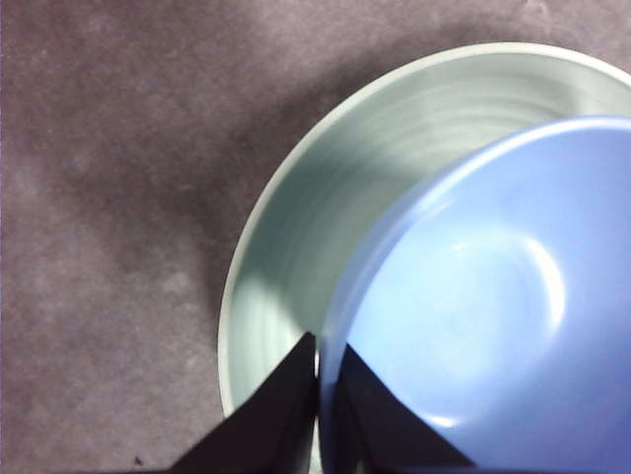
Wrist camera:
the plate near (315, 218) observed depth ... 17 centimetres
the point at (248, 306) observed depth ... 15 centimetres
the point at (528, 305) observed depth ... 17 centimetres
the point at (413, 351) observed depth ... 16 centimetres
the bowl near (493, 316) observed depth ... 17 centimetres
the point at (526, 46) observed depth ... 15 centimetres
